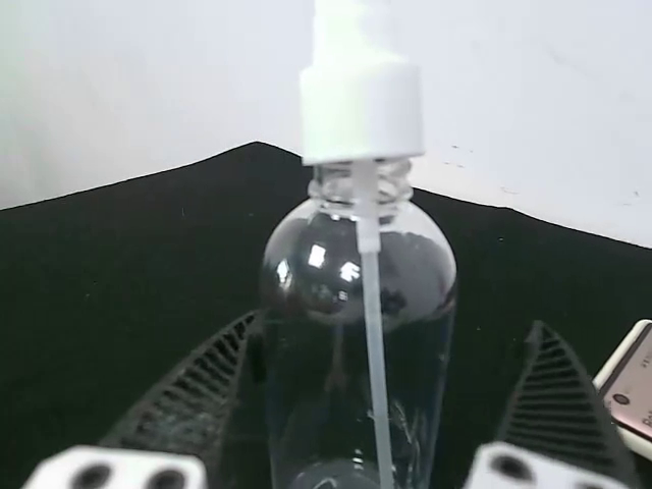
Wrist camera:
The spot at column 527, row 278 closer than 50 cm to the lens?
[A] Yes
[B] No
A
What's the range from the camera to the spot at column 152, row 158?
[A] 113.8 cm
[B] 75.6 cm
B
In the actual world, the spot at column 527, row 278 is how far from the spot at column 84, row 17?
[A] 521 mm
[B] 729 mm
B
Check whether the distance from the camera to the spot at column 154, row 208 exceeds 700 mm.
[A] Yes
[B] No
B
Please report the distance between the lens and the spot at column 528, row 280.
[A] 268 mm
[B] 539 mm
A
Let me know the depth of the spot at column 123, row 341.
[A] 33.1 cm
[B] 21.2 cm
B
